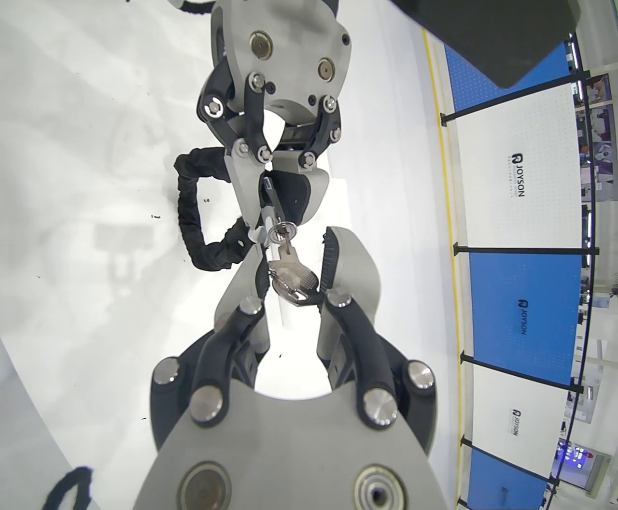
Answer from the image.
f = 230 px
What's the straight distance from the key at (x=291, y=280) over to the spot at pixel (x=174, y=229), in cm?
31.6 centimeters
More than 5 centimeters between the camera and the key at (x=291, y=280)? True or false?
True
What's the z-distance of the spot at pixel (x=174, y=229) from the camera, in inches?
14.2 inches
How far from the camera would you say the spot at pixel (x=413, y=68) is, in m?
2.041 meters
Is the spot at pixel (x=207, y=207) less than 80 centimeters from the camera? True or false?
True
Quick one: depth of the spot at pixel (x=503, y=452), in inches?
107.4 inches
